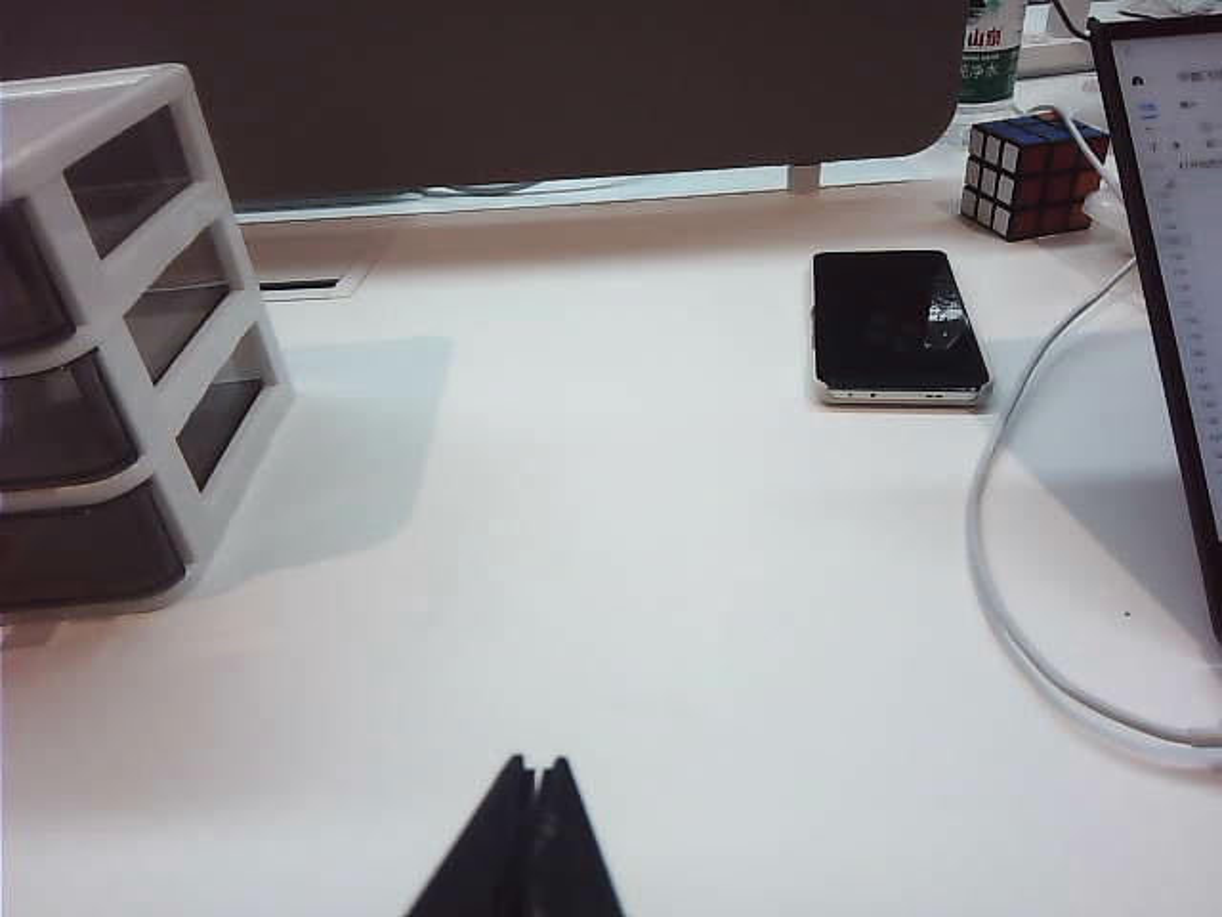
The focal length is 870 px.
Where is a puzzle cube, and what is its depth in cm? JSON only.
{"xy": [1033, 172], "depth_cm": 50.9}
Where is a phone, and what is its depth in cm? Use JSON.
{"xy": [894, 325], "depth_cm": 43.4}
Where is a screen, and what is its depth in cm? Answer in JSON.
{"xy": [1165, 249], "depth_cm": 27.9}
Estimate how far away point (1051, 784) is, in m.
0.233
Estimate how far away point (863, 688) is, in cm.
26.4
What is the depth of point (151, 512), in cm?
30.0
